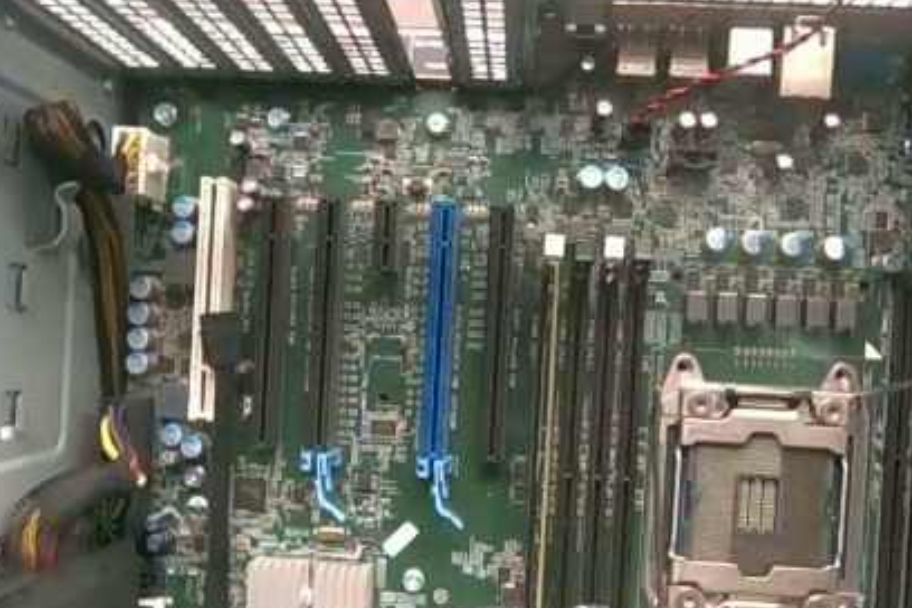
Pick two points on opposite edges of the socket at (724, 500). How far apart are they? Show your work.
Actual size ≈ 7.7 cm
Edge pixels: (646, 496), (863, 508)
Size in the image = √((863 − 646)² + (508 − 496)²) = 217 px
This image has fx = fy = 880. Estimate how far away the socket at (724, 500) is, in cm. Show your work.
Depth = focal length × actual size ÷ size in the image = 880 × 7.7 ÷ 217 = 31.2 cm
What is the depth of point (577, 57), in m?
0.312
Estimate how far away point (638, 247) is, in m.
0.297
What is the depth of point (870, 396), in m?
0.311
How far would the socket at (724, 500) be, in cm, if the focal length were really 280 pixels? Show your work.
Depth = focal length × actual size ÷ size in the image = 280 × 7.7 ÷ 217 = 9.9 cm
